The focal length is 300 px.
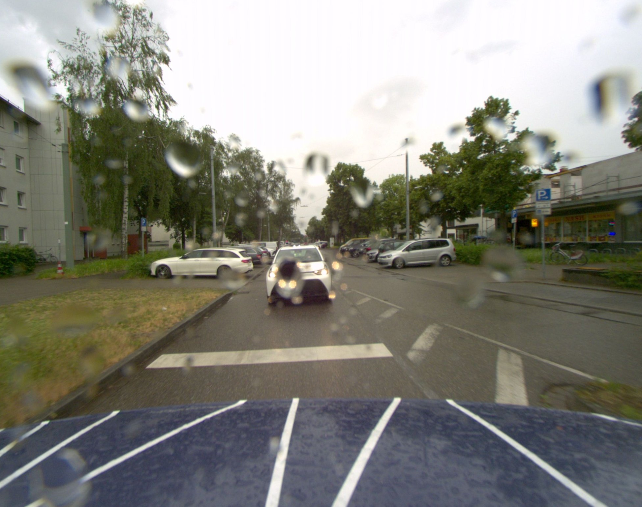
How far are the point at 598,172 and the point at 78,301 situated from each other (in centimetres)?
3023

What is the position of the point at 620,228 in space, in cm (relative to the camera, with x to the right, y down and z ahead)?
(1916, -164, 2105)

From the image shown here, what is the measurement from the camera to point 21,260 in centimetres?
1437

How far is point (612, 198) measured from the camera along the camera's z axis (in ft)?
65.8

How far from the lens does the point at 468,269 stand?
644 inches

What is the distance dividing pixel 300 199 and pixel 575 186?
4254cm

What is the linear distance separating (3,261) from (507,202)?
1139 inches

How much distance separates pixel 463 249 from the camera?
761 inches

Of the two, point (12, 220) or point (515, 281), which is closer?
point (515, 281)

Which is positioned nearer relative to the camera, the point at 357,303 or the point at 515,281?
the point at 357,303

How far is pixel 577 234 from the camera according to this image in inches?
966

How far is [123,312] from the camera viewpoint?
7092 millimetres

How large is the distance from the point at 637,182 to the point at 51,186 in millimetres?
40149

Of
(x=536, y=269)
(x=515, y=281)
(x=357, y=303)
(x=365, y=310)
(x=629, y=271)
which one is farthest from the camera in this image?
(x=536, y=269)

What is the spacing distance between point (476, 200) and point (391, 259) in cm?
1238

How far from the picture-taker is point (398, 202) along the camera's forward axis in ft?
133

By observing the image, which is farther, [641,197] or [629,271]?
[641,197]

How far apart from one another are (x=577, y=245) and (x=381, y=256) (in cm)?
1659

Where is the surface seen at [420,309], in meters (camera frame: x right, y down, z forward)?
(2.36, 1.33, 7.47)

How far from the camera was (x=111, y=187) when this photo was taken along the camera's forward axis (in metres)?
16.4

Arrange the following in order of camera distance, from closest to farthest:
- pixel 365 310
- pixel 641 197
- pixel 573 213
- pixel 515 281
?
1. pixel 365 310
2. pixel 515 281
3. pixel 641 197
4. pixel 573 213

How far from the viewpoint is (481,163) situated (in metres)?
23.4

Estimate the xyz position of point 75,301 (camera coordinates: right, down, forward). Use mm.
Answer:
(-7609, 1490, 8711)
